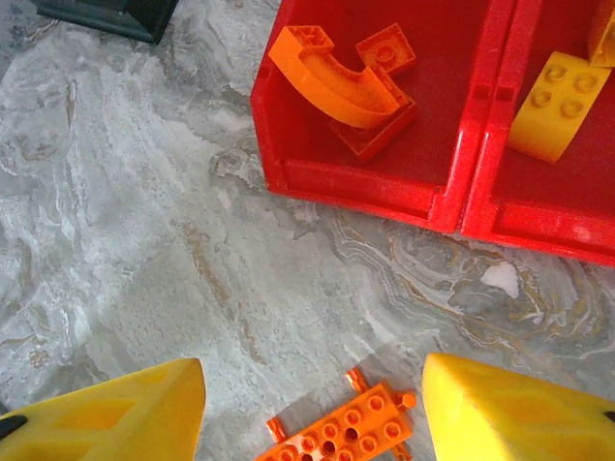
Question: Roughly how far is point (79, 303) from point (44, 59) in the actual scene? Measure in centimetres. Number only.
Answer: 26.6

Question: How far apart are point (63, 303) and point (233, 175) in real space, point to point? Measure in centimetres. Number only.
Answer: 19.1

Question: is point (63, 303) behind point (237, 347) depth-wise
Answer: yes

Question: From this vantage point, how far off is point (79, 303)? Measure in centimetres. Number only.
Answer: 32.2

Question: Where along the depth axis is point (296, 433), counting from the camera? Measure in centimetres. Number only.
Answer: 24.5

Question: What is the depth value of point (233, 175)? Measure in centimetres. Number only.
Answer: 29.5

